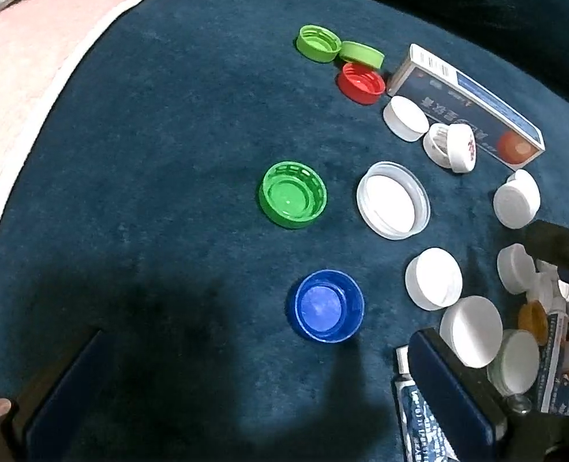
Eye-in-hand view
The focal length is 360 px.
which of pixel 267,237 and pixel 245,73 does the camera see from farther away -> pixel 245,73
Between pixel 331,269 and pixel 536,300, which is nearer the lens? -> pixel 331,269
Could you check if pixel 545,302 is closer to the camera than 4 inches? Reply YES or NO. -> NO
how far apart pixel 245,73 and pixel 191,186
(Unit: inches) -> ~3.2 inches
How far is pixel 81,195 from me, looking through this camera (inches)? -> ~5.2 inches
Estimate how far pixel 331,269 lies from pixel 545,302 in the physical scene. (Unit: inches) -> ~6.6 inches
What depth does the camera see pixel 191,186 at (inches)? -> ~5.9 inches
